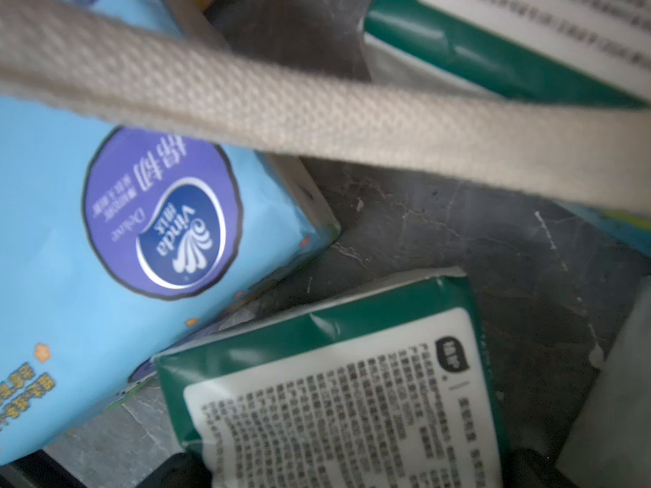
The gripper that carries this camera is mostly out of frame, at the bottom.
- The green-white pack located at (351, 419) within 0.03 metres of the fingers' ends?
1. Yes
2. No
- 1
